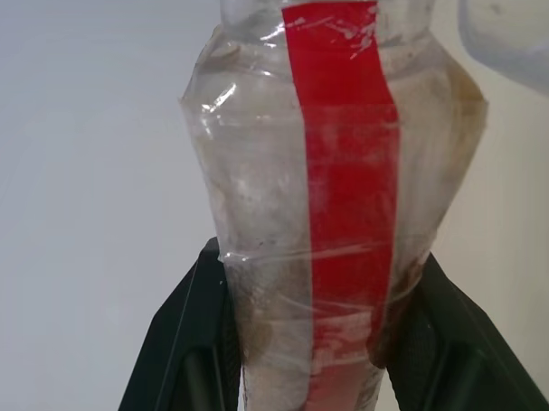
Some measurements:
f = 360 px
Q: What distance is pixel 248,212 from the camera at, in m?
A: 0.061 m
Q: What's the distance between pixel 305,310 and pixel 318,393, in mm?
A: 22 mm
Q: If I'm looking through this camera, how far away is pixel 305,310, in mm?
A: 63 mm
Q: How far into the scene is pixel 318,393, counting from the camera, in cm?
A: 7.2 cm
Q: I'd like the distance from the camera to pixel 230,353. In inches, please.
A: 2.6 in
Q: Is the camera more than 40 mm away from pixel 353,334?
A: yes
